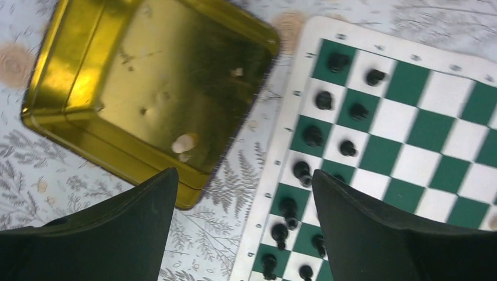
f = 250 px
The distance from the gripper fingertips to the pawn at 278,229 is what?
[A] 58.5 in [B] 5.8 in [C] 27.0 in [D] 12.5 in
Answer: B
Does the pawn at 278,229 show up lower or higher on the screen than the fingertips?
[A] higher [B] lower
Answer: B
